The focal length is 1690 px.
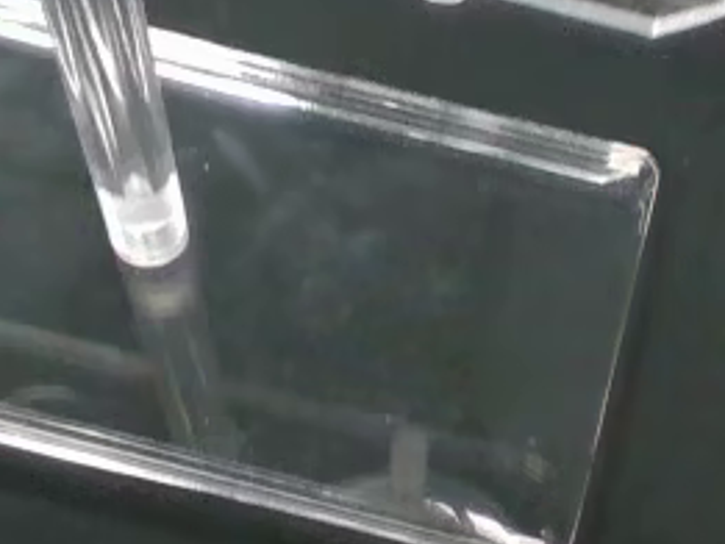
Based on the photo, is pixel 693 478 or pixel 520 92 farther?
pixel 520 92

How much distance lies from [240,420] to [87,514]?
0.035m

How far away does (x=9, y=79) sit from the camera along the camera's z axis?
1.234 ft

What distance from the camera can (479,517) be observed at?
1.088ft

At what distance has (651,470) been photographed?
1.106 feet

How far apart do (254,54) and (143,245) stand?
58 millimetres

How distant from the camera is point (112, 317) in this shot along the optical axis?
351mm

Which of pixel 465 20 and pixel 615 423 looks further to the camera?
pixel 465 20

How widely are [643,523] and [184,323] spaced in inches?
4.00

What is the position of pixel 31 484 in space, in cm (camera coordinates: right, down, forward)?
(-6.4, 4.2, 33.6)

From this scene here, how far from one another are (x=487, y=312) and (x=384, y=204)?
0.033m

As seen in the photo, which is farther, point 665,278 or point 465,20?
point 465,20

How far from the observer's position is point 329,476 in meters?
0.335

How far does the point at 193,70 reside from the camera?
377mm

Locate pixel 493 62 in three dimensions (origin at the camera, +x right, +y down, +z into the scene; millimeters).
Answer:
(29, -47, 380)

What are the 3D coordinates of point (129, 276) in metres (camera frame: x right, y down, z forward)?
(-0.048, 0.001, 0.354)

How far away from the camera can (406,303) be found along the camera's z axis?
13.85 inches

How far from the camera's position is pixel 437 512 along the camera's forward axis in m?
0.332

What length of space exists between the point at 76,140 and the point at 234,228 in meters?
0.040

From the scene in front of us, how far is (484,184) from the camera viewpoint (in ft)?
1.196
